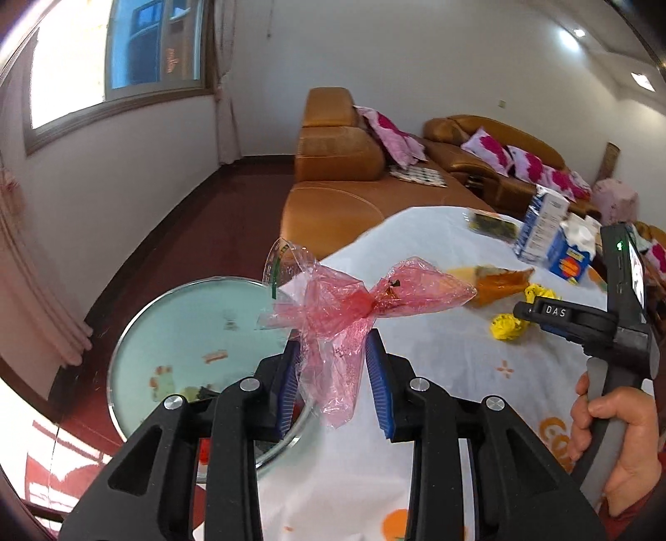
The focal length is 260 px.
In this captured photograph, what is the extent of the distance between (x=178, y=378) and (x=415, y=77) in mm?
2859

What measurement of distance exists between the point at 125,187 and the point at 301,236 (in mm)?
1053

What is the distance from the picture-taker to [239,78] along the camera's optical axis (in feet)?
6.01

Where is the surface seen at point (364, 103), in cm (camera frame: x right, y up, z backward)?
(30.5, 167.4, -212.4)

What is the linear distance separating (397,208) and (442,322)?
78.8 cm

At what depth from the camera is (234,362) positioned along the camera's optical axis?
0.35 meters

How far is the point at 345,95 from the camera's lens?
1302mm

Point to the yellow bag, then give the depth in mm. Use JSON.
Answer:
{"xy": [505, 326], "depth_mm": 223}

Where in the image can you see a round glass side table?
[187,332]

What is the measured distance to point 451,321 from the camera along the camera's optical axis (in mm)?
243

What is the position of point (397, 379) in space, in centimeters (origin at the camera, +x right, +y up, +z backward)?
(2.2, -3.7, -8.3)

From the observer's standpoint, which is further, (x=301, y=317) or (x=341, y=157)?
(x=341, y=157)

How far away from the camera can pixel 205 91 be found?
1.56 m

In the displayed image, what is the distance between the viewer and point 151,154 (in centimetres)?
113.2

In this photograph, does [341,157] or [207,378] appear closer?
[207,378]

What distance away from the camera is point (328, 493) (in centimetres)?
13.4

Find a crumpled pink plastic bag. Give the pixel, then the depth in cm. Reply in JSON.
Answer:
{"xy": [353, 308], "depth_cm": 12.5}

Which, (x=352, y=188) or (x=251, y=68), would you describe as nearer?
(x=352, y=188)

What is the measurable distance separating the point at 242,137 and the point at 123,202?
1.61 metres

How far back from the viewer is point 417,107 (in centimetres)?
212.6
